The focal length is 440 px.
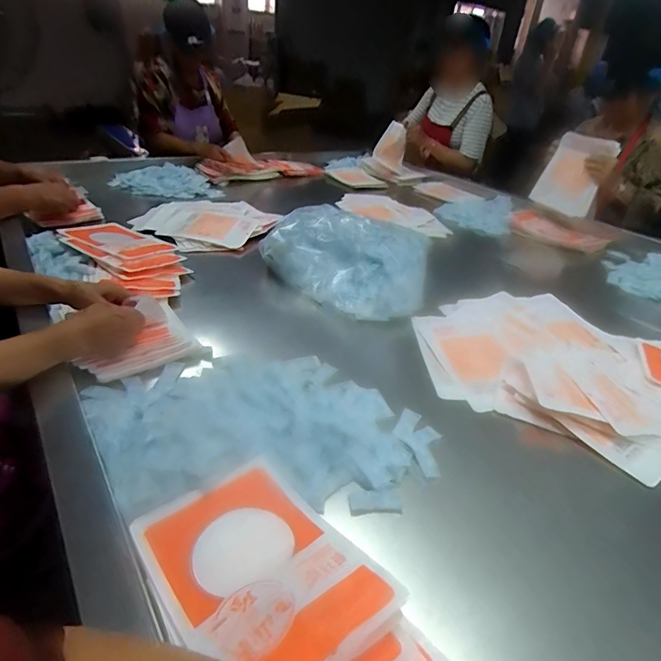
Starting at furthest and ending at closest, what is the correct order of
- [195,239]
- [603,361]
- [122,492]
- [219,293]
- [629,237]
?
[629,237] > [195,239] > [219,293] > [603,361] > [122,492]

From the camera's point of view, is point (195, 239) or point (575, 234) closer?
point (195, 239)

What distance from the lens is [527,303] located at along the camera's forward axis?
1014 millimetres

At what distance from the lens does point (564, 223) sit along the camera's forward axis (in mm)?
1573

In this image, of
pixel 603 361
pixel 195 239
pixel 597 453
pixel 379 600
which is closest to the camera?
pixel 379 600

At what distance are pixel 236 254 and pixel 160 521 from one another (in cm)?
82.2

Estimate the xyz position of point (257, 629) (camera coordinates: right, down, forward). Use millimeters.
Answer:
(-61, 250, 364)

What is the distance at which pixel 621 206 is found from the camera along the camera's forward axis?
148.5 cm

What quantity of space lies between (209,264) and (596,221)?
1300mm

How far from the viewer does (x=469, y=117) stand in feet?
6.435

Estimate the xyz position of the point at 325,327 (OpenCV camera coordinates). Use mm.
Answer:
(-11, -7, 931)

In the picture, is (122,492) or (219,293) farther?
(219,293)

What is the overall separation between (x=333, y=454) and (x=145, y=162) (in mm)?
1474

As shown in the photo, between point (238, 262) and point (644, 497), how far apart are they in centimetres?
96.2

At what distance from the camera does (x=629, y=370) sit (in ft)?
2.633

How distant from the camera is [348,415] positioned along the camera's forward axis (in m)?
0.651

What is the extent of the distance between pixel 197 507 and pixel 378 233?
81.5cm

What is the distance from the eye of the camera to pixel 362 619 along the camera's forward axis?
0.359m

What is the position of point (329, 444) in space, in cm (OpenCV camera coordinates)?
(-0.1, 15.5, 59.6)

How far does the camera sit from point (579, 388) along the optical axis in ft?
2.375

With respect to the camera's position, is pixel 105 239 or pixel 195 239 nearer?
pixel 105 239

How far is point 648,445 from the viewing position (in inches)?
25.81

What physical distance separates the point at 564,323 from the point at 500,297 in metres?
0.150
